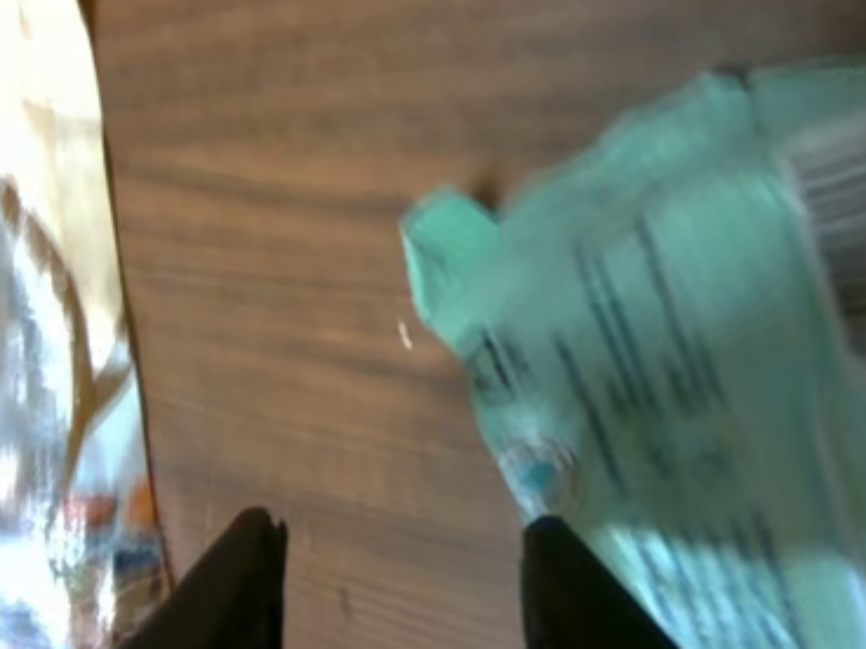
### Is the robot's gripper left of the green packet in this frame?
Yes

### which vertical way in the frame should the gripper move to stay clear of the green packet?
down

